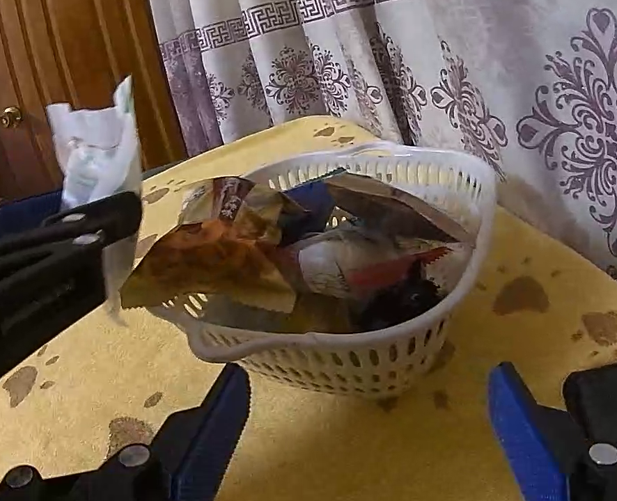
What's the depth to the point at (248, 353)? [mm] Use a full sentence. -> Looking through the camera, the point at (248, 353) is about 146 mm away.
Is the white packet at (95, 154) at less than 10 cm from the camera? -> No
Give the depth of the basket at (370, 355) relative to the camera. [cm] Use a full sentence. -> The camera is separated from the basket at (370, 355) by 14.8 cm.
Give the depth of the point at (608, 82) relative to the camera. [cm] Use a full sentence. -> The point at (608, 82) sits 17.2 cm from the camera.
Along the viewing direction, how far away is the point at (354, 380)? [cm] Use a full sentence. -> The depth of the point at (354, 380) is 16.7 cm.
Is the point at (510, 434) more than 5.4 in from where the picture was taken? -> No
